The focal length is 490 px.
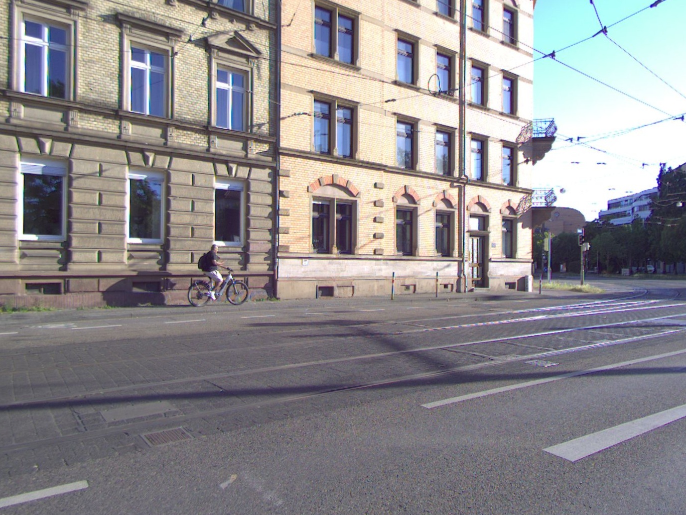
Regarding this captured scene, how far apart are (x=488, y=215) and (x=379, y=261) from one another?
7306mm

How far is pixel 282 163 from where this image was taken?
17096mm

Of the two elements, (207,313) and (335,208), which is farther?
(335,208)

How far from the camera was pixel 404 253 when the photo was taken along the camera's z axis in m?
20.8

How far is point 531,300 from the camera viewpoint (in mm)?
16770

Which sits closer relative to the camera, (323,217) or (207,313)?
(207,313)

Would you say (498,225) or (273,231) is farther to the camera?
(498,225)

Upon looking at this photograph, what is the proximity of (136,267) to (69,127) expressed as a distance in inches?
159

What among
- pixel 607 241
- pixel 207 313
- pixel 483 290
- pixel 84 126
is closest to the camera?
pixel 207 313

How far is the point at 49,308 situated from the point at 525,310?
39.2 ft

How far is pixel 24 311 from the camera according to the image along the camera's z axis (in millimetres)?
11389

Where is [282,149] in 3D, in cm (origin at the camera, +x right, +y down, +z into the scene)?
(-210, -360, 1710)

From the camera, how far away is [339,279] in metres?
18.6

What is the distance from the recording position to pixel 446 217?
22544 mm

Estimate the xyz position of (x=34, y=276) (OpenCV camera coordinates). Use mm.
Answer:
(-8157, 465, 13005)

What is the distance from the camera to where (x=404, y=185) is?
20692 millimetres

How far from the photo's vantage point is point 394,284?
2032 centimetres

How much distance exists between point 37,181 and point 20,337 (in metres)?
11.7

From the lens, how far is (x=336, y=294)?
16.9m

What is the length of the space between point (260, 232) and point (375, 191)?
532 centimetres

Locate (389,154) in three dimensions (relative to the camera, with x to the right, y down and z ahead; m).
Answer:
(1.90, -4.05, 20.24)

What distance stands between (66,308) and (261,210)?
6828 mm

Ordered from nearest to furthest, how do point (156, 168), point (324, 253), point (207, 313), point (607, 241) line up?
1. point (207, 313)
2. point (156, 168)
3. point (324, 253)
4. point (607, 241)
